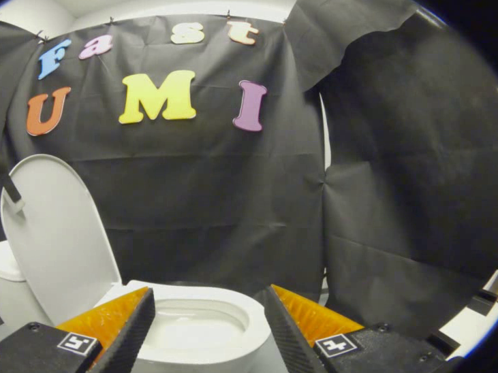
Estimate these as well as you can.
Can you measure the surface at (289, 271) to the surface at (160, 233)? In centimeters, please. 72.8
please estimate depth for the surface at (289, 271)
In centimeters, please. 110.3
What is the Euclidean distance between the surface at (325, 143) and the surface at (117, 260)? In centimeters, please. 130.8
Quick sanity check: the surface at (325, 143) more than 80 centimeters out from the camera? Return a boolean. True
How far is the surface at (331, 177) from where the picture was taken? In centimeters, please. 99.3
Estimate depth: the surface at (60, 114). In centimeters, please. 84.1
